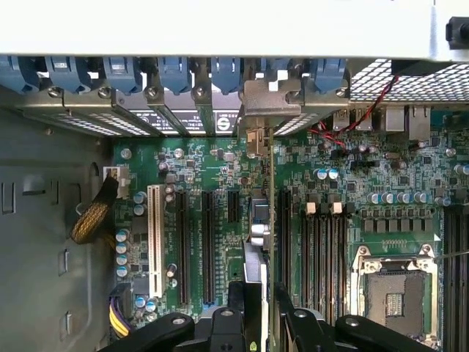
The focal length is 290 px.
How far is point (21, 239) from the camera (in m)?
0.14
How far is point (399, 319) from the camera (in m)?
0.24
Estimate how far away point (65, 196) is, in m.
0.17
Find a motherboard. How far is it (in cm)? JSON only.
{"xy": [368, 207], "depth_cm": 24.0}
